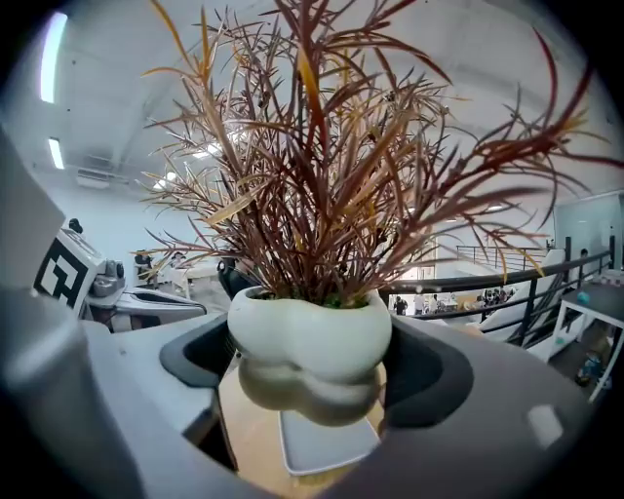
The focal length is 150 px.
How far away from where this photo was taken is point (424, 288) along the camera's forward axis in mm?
735
